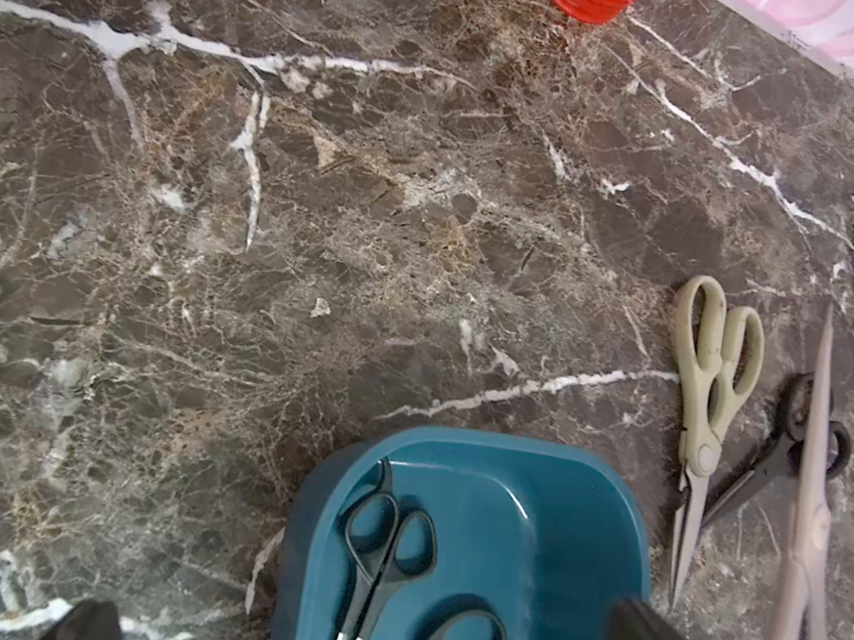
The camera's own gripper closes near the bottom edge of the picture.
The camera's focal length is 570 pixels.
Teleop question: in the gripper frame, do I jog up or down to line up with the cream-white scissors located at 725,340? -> down
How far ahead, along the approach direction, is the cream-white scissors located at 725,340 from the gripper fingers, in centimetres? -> 27.3 cm
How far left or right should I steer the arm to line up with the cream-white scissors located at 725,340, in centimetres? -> 24.9 cm right
